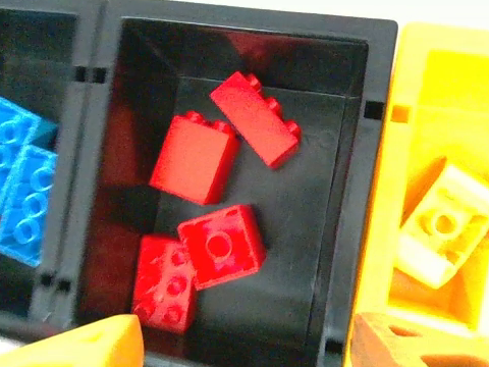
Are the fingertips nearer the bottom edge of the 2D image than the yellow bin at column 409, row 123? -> yes
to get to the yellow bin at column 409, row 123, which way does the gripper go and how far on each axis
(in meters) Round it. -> right: 0.06 m, up: 0.03 m, forward: 0.07 m
